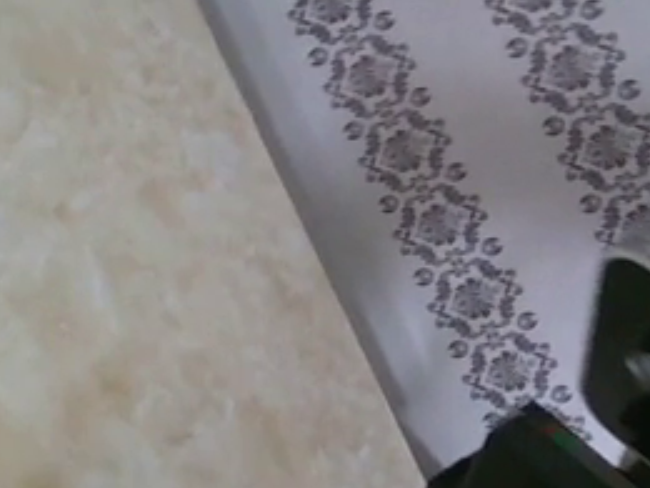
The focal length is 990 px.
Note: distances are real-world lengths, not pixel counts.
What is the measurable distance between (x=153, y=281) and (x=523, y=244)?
30.7 cm

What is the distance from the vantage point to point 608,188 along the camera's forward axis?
67.4cm

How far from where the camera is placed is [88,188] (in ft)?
1.569

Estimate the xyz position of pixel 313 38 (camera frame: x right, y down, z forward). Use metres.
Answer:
(-0.008, -0.151, 0.723)

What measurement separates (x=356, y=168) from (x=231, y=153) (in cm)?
13.0

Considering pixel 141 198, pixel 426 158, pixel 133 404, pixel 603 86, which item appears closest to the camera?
pixel 133 404

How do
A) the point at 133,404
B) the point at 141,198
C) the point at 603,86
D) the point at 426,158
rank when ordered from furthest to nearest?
the point at 426,158 → the point at 603,86 → the point at 141,198 → the point at 133,404

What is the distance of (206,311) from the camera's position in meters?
0.527

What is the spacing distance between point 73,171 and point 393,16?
31.1cm

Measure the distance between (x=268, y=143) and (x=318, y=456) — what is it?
0.261 meters

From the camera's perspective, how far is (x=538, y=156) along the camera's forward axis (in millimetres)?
685

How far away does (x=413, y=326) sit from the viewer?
2.415 ft

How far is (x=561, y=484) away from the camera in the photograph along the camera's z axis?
6.26 inches

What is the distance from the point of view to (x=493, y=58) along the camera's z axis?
68.3 cm

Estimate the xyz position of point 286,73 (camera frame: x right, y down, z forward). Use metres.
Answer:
(-0.028, -0.127, 0.735)

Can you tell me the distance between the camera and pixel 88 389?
1.374 feet

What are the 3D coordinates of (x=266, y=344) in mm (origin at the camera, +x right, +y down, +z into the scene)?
(-33, 57, 568)

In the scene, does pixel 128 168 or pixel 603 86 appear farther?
pixel 603 86

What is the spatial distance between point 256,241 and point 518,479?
1.503ft

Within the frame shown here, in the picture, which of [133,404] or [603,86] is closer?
[133,404]

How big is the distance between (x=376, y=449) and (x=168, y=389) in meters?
0.213

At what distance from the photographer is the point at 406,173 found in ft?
2.355
